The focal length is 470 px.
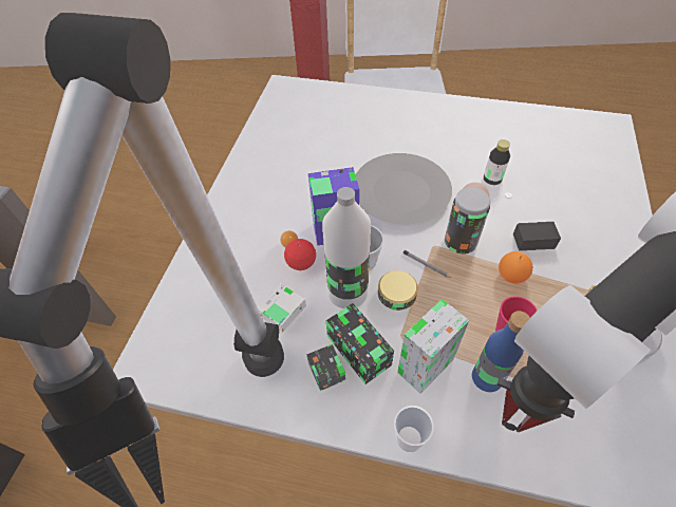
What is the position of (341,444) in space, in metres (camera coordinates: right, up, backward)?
(0.007, -0.344, -0.853)

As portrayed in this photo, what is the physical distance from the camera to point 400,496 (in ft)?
5.05

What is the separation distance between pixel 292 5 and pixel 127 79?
2.13 m

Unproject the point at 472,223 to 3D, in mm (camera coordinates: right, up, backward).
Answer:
(286, 64, -1004)

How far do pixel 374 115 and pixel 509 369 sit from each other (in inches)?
34.38

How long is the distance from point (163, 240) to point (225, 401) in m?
1.48

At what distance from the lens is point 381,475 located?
5.183 ft

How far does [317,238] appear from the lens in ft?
3.61

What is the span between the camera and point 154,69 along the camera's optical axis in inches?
14.82

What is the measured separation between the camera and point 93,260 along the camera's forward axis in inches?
84.74

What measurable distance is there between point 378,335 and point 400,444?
0.20 metres

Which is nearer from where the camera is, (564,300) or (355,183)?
(564,300)

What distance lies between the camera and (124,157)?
100.91 inches

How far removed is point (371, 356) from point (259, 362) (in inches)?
8.57

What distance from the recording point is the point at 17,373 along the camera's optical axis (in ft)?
6.02

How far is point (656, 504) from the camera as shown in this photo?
2.568 ft

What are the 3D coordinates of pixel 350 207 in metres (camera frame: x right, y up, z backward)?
(0.021, 0.078, -0.804)

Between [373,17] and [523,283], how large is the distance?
1442 millimetres

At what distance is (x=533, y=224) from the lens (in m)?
1.10

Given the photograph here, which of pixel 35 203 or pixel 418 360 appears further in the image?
pixel 418 360

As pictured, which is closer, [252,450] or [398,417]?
[398,417]

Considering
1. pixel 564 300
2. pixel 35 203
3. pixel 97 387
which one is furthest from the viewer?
pixel 564 300

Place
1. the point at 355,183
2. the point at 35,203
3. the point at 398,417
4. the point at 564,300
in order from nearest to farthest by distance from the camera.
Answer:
the point at 35,203 → the point at 564,300 → the point at 398,417 → the point at 355,183
